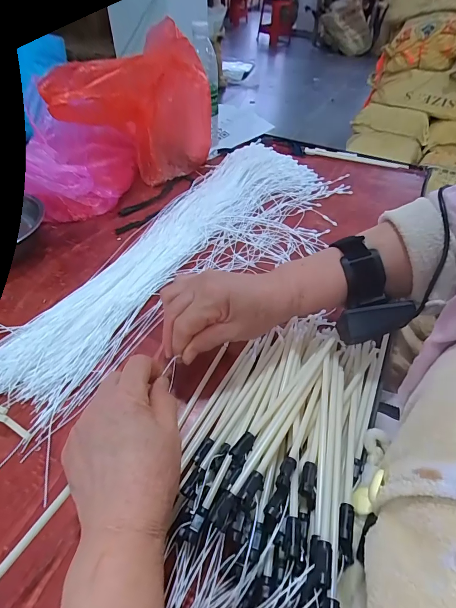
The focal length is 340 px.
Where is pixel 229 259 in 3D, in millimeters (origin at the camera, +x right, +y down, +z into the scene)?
(2, -65, 490)

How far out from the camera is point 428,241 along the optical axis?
0.299 m

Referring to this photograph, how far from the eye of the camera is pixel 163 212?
1.840 feet

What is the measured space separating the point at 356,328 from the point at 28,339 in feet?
1.134

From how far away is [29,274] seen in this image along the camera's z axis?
473mm

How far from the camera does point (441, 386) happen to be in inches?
7.78

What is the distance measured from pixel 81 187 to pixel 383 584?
53.0 cm

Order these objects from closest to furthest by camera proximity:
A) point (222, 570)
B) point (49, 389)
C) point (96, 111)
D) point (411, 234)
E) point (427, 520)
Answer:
point (427, 520) → point (222, 570) → point (411, 234) → point (49, 389) → point (96, 111)

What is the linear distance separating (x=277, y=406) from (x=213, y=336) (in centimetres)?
8.6

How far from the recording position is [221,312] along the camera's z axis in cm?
29.7

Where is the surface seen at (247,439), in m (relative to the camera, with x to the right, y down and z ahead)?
(0.015, 0.109, 0.270)

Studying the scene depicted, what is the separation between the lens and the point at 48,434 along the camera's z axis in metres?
0.318

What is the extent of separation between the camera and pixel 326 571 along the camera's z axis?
0.671 feet

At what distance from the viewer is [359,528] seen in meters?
0.251

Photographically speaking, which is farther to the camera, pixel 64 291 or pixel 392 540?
pixel 64 291

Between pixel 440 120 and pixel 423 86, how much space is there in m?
0.208

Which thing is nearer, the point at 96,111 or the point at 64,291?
the point at 64,291

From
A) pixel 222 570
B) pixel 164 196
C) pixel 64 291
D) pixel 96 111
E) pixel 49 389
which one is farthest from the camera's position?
pixel 164 196

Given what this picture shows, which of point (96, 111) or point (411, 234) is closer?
point (411, 234)

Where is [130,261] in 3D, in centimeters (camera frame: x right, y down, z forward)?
(-13.8, -6.1, 47.9)

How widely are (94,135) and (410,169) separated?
61.5 centimetres

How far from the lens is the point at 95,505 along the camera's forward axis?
0.202 meters

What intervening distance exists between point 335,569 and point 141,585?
13.6 cm
